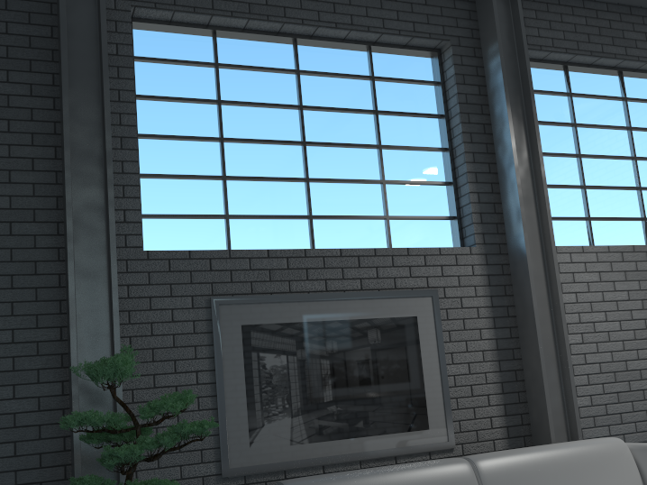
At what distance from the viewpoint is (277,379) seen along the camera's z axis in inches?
183

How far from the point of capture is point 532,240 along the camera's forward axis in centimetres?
527

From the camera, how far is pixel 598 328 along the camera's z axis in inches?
219

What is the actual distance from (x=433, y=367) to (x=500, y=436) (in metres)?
0.65

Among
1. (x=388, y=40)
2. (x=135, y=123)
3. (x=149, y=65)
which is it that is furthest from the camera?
(x=388, y=40)

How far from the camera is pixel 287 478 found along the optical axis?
4558 millimetres

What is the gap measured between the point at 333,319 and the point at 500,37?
2.26 m

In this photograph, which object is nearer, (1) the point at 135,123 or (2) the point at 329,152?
(1) the point at 135,123

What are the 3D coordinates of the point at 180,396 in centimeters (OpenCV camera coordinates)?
(-58, 62, 324)

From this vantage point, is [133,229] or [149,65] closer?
[133,229]

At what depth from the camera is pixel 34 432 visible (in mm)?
4152

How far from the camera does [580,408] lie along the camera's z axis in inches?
211

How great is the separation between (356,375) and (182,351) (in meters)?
1.06

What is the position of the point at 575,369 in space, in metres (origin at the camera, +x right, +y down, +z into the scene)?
(1.74, 0.87, 5.42)

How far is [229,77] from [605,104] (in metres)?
3.07

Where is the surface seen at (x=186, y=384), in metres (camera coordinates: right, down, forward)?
(-0.76, 0.79, 4.48)

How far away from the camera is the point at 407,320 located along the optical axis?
5.03 m

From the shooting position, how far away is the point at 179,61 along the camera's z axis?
16.7 ft

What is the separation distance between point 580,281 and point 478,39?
189 cm

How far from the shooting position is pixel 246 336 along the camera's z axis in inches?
183

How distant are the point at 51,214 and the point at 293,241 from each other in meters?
1.46

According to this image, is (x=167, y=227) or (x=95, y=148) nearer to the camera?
(x=95, y=148)

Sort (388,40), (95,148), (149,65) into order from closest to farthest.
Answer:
(95,148), (149,65), (388,40)
